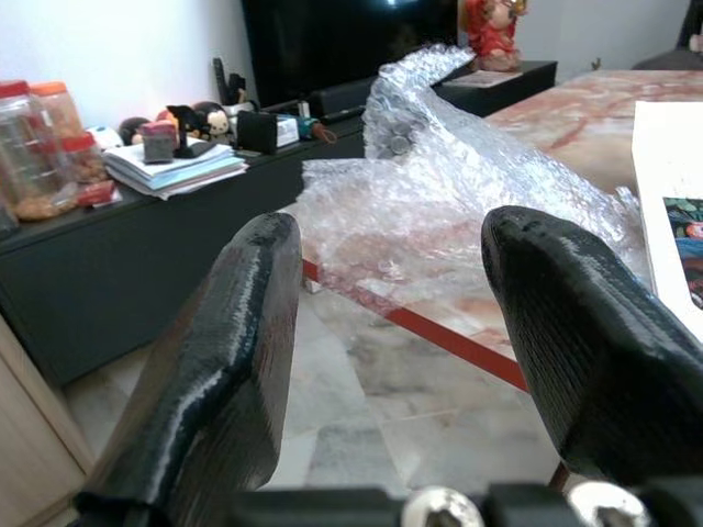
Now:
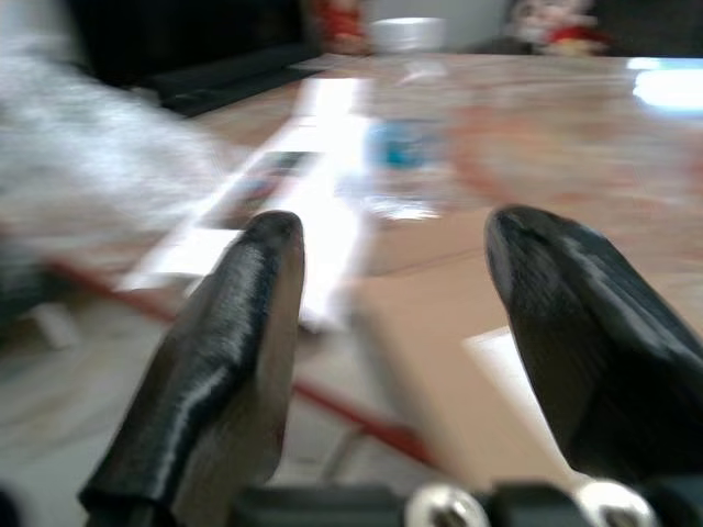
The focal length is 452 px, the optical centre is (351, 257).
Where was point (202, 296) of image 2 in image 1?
on the gripper
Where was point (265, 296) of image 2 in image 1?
on the gripper
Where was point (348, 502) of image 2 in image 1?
on the gripper
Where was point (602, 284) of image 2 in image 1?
on the gripper
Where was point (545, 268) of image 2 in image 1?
on the gripper
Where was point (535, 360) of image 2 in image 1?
on the gripper
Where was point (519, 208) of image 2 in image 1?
on the gripper
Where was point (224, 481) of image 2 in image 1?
on the gripper
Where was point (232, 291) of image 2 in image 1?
on the gripper
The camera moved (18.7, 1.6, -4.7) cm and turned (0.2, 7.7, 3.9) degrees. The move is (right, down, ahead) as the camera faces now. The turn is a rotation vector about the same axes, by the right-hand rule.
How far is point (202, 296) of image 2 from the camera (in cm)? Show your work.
Match in image 1: it moves with the camera, so can't triangulate
Estimated depth ≈ 6.3 cm
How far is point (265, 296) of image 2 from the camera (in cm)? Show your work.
Match in image 1: it moves with the camera, so can't triangulate
Estimated depth ≈ 6.3 cm
